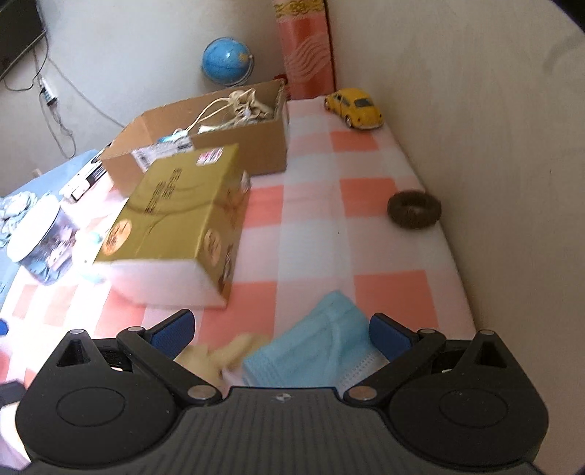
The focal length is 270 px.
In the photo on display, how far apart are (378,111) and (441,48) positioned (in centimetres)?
17.5

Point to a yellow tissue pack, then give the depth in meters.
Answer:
(179, 219), 0.172 meters

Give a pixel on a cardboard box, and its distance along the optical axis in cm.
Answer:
(205, 143), 25.1 cm

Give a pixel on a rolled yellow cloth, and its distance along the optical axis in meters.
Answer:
[216,356], 0.150 meters

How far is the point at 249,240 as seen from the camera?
0.23m

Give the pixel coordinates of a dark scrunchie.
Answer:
[415, 210]

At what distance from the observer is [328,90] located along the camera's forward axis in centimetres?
75.2

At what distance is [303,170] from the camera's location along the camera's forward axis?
284 millimetres

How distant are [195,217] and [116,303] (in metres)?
0.13

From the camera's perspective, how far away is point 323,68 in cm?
69.5

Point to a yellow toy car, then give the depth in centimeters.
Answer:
(355, 108), 31.3 centimeters

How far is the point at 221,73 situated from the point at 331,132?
82.3cm

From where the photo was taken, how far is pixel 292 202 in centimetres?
25.3

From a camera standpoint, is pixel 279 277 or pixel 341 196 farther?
pixel 341 196

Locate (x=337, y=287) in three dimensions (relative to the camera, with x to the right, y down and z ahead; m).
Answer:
(0.038, 0.026, 0.188)

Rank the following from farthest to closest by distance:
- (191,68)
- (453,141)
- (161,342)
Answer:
1. (191,68)
2. (453,141)
3. (161,342)

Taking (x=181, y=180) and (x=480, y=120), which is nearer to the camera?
(x=480, y=120)

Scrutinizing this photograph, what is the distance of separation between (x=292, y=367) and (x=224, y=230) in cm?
11.6

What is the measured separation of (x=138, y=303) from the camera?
7.98 inches

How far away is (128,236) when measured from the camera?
0.567 ft

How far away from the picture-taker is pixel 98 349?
0.07 meters

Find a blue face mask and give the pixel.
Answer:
(322,351)

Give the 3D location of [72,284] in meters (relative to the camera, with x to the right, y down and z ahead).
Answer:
(-0.240, 0.038, 0.240)
